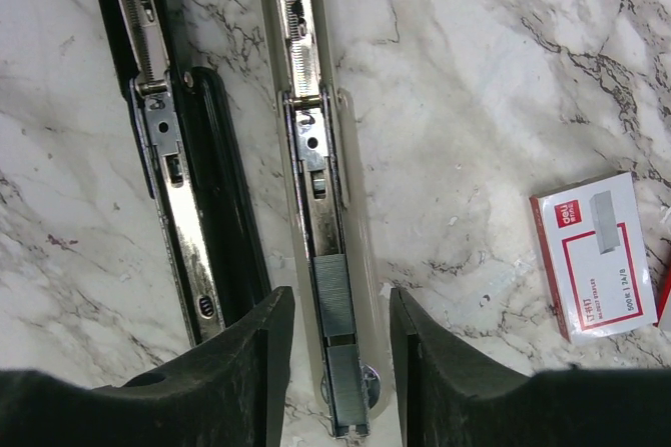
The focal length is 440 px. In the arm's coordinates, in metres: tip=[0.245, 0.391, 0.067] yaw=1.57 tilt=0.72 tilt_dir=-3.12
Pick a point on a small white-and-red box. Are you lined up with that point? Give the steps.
Small white-and-red box: pixel (585, 214)
Going straight down, the gripper lands at: (347, 281)
Error right in the image ≈ 0.099 m
Error up in the image ≈ 0.024 m
Image right, in the arm's axes = (cos(yaw), sin(yaw)) = (cos(1.57), sin(1.57)) = (0.001, 1.000)
Image up, in the arm's axes = (-sin(yaw), cos(yaw)) = (-1.000, 0.001)
Move = error right × image right + error up × image up = 0.099 × (0.001, 1.000) + 0.024 × (-1.000, 0.001) = (-0.024, 0.099) m
New position = tip + move = (0.245, 0.391) + (-0.024, 0.099) = (0.221, 0.490) m
Distance to move = √((-0.024)² + 0.099²) = 0.102 m
Lined up (within 0.02 m)? 0.102 ≥ 0.02, so no
